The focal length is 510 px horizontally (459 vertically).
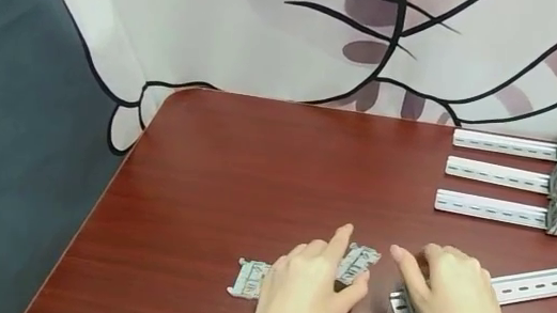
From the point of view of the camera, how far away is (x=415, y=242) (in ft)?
1.910

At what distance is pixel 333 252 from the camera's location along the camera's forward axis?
442mm

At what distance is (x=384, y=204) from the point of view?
62.3 cm

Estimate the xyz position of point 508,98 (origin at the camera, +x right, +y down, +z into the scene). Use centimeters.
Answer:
(30.2, -8.5, 65.6)

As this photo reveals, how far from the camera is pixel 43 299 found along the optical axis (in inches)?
21.46

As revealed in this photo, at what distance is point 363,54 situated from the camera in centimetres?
67.0

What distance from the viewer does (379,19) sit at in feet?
2.057

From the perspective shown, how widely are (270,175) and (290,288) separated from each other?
0.903 ft

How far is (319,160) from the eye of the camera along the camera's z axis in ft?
2.273

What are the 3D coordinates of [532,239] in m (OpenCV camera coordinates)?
(0.304, 0.107, 0.571)

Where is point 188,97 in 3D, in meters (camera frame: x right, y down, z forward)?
(-0.128, -0.092, 0.797)

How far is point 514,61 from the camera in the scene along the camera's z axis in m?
0.610

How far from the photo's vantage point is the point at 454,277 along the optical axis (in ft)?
1.302

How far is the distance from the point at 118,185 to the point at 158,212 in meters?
0.073
